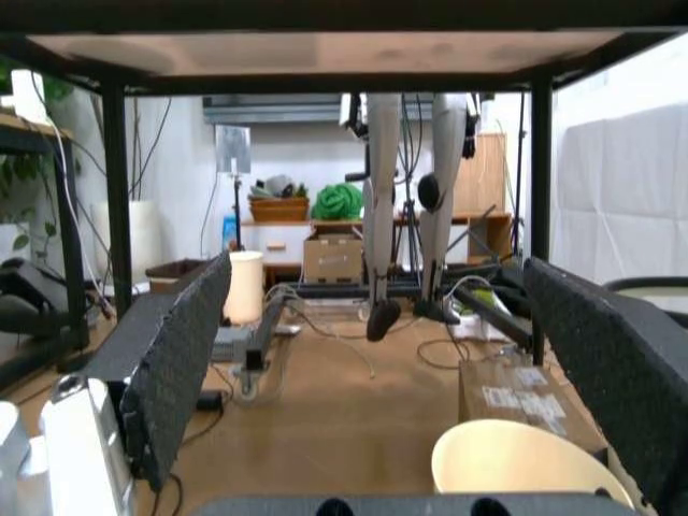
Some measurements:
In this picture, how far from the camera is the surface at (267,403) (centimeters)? approx. 117 cm
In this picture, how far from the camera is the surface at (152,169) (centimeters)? approx. 253 cm
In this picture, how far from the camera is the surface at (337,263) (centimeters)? approx. 208 cm
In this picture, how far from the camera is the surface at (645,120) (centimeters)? approx. 130 cm
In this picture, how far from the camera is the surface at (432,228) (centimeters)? approx. 120 cm
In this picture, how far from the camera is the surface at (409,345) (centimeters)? approx. 159 cm
